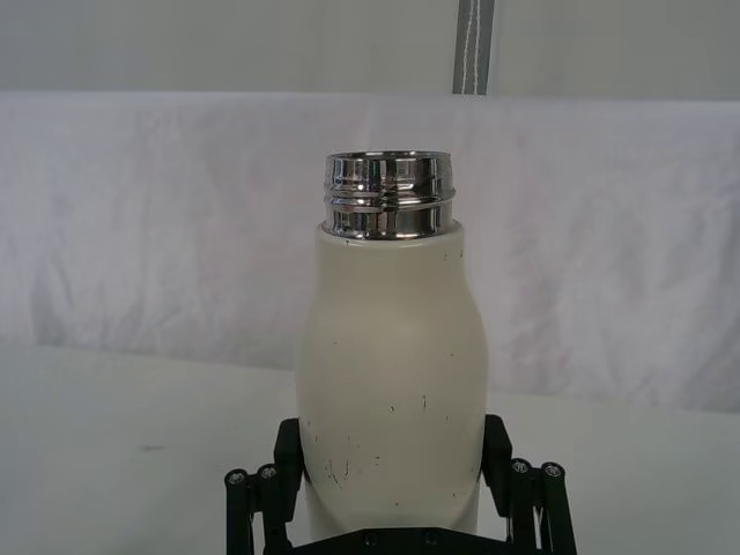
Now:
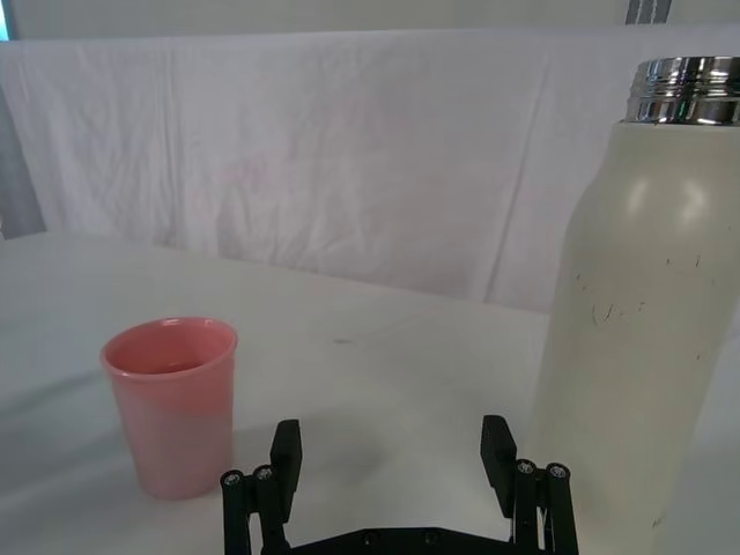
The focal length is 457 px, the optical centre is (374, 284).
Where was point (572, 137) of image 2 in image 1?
hidden
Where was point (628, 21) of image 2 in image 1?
[455, 90]
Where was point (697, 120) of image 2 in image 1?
[395, 235]
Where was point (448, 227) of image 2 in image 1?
[291, 294]
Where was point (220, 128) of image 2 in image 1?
[26, 195]
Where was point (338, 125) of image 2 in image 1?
[164, 191]
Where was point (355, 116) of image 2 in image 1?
[182, 181]
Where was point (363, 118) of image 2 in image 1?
[191, 183]
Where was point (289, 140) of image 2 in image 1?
[111, 207]
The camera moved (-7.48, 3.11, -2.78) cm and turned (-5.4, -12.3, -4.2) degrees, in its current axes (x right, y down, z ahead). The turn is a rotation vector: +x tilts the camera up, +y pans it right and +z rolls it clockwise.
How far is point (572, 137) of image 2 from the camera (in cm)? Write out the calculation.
Same point in image 1: hidden, so can't triangulate
Depth ≈ 50.8 cm
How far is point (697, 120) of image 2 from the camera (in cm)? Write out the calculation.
Same point in image 1: (395, 235)
Lens distortion: small
With the camera's turn undone = (395, 235) rotated by (5.4, 12.3, 4.2) degrees = (502, 194)
Parallax in x = 502 − 697 = -195 px
Pixels from centre = 502 − 374 = 128 px
Depth = (focal length × move right − pixels from centre × move ahead) / parallax = (457 × (-7.48) − 128 × (-2.78)) / (-195) = (-3418.36 − (-355.84)) / (-195) = -3062.52 / (-195) = 15.7 cm
